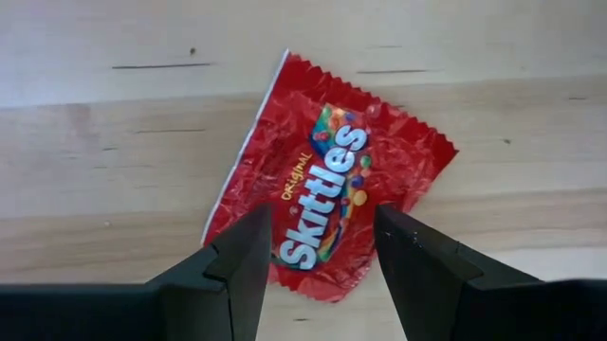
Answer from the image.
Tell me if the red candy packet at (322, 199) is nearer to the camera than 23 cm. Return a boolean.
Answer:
true
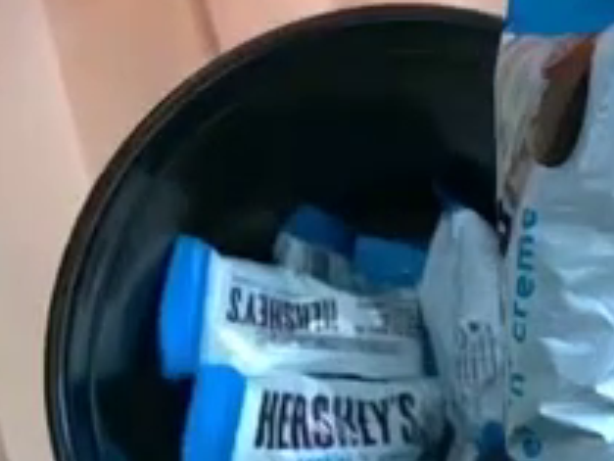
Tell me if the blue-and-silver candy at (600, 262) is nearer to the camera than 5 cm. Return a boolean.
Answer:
false
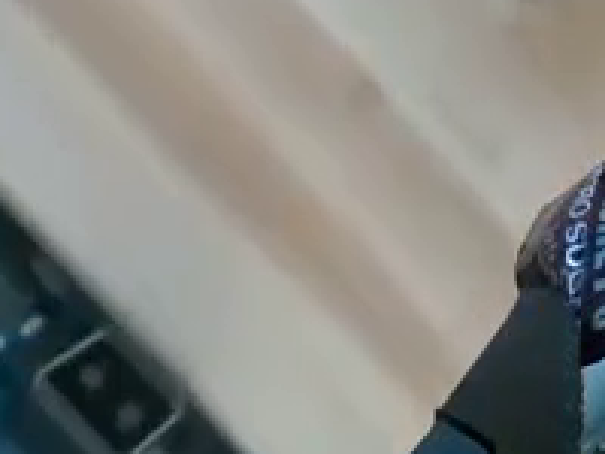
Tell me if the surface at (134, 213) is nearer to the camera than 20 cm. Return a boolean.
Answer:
false
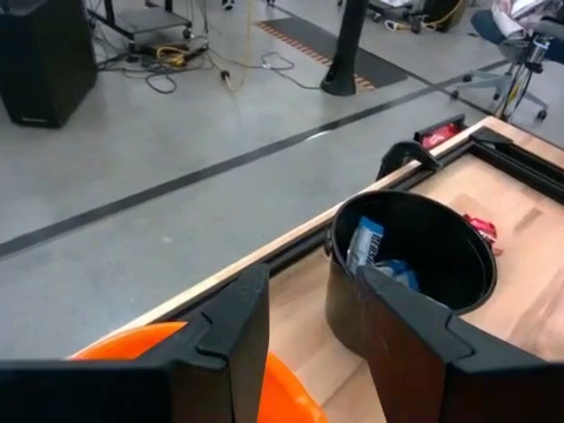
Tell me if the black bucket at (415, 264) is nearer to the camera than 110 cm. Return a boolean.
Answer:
true
